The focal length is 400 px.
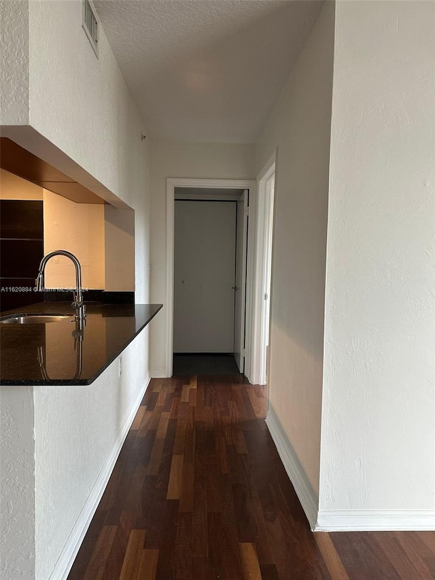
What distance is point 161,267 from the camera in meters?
4.14

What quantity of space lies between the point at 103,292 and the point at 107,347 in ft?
5.20

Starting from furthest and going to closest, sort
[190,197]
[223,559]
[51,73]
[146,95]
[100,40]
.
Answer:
[190,197], [146,95], [100,40], [223,559], [51,73]

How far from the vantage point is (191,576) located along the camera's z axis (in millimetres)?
1595

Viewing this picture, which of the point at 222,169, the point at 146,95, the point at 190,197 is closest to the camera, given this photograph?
the point at 146,95

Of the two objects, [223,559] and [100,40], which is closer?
[223,559]

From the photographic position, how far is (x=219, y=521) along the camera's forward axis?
1.93 metres

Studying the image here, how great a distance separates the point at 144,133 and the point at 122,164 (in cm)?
122

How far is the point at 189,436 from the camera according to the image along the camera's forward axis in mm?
2857

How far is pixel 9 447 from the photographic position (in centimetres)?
127

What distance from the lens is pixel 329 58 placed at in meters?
1.80

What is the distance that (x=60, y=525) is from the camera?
1.55m

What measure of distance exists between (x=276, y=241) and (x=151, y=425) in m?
1.69

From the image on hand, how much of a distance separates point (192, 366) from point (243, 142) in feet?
8.54

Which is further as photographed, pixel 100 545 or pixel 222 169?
pixel 222 169

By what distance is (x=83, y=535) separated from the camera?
181 cm

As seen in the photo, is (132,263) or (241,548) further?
(132,263)

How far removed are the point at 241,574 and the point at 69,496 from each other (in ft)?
2.54

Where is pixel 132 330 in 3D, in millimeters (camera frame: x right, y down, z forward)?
(-412, 194, 1917)

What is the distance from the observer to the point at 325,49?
1.86 m

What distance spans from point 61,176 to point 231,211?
3.44 m

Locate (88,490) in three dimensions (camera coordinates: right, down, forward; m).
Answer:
(-0.64, 0.99, 1.96)

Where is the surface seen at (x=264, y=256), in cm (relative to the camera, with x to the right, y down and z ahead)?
(47, -34, 398)
